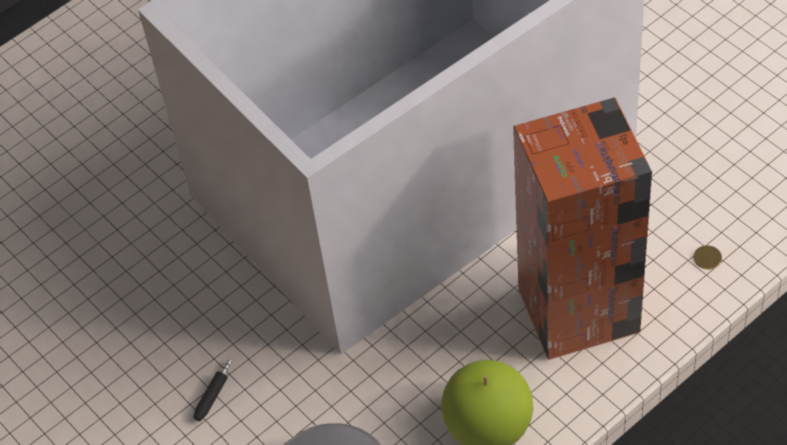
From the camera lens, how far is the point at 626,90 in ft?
4.403

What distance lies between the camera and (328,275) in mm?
1230

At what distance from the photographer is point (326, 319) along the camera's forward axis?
4.240 feet

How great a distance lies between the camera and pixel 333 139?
56.37 inches

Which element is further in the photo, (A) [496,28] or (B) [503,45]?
(A) [496,28]

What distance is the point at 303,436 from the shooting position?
4.056 feet

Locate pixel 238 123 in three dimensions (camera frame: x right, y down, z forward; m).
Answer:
(-0.106, -0.067, 1.194)

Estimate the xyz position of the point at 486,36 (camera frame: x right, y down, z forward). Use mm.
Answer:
(79, -158, 1484)

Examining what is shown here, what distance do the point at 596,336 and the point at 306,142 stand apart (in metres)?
0.301

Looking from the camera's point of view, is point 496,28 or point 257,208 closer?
point 257,208

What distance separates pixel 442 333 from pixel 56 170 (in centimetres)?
35.9

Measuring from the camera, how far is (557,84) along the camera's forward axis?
4.161 feet

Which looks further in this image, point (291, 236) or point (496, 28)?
point (496, 28)

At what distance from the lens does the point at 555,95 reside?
4.186ft

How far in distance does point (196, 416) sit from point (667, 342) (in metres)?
0.352

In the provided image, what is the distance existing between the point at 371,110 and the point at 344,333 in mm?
230

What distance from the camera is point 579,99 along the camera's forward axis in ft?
4.276
